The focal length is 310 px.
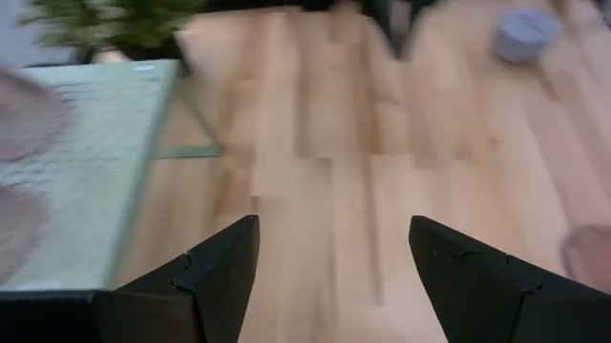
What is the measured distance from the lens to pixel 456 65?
414 mm

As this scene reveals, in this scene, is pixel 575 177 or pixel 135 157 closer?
pixel 135 157

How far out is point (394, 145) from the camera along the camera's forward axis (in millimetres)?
367

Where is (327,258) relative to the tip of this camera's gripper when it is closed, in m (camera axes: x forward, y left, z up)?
(0.202, -0.010, -0.066)

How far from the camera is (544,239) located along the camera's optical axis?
11.89 inches

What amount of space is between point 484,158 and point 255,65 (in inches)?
12.74

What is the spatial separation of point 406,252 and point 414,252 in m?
0.22

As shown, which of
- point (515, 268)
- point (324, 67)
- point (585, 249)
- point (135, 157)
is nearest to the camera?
point (515, 268)

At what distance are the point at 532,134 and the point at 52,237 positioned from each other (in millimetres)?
461

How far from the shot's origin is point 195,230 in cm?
33.9

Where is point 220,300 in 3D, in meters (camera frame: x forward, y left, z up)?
(0.071, 0.020, -0.029)

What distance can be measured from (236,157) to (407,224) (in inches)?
8.34

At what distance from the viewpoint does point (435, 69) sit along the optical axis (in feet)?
1.36

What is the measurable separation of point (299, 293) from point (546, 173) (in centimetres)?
29.5

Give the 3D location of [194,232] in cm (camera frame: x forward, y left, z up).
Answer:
(33.7, 12.4, -6.4)

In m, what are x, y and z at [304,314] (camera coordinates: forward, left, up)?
(0.289, 0.004, -0.132)

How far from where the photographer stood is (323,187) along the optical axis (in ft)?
1.15

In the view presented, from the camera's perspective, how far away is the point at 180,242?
334 millimetres

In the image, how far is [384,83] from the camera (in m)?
0.41

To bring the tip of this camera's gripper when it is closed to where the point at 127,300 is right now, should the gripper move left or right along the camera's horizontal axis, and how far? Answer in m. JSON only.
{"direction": "left", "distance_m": 0.034}

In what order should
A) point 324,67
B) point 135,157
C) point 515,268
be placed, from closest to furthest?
point 515,268 < point 135,157 < point 324,67

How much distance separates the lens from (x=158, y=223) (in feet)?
1.14

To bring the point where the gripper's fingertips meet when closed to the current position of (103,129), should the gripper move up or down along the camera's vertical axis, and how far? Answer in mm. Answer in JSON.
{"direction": "up", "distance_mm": 52}

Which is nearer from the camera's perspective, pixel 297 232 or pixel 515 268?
pixel 515 268

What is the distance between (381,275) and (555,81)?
0.34 metres

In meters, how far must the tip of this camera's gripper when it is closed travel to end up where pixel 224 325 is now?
0.05

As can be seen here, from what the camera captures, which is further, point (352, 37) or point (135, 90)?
point (352, 37)
